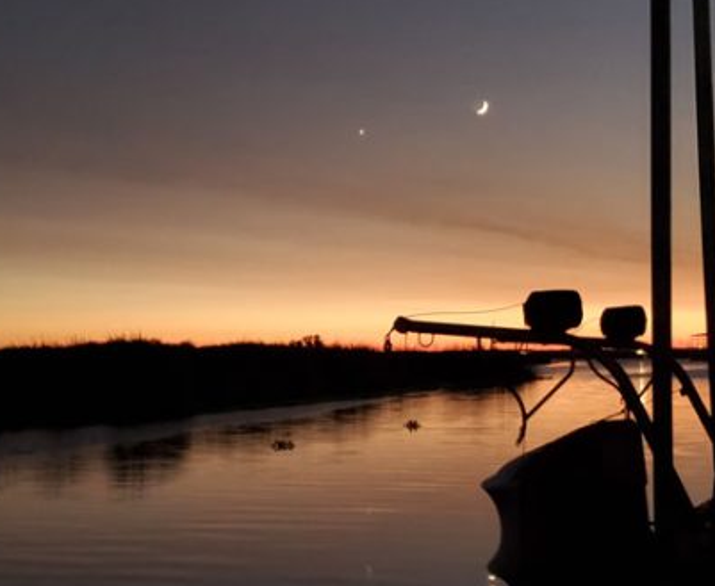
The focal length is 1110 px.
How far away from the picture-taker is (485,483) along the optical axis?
152 inches

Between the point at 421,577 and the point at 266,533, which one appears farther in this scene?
the point at 266,533

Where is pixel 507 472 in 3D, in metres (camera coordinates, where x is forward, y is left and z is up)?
(3.70, -0.50, -0.60)

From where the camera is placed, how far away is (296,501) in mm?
16412

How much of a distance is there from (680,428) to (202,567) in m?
25.1

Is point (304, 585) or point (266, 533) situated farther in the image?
point (266, 533)

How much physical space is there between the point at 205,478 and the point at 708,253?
15757mm

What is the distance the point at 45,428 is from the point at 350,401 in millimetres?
22119

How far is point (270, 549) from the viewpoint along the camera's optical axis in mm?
12312

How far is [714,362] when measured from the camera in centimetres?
416

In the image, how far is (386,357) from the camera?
248 ft

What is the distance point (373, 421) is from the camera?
1449 inches

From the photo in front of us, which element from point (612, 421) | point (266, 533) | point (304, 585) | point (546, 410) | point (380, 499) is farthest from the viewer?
point (546, 410)

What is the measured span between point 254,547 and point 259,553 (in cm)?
37

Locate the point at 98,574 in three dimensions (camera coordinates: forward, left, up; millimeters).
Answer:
(10788, 2540, -2767)

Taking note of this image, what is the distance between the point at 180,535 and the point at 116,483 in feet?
18.4

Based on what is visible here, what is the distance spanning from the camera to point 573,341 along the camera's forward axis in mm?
4042

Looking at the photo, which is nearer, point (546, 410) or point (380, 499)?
point (380, 499)

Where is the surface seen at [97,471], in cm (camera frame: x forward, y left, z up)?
(2046, 485, -332)

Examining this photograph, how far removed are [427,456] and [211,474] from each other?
5.97 metres

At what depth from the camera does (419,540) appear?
12927mm

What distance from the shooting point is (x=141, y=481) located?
18.6m

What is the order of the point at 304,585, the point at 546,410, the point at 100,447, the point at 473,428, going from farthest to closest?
the point at 546,410 > the point at 473,428 > the point at 100,447 > the point at 304,585
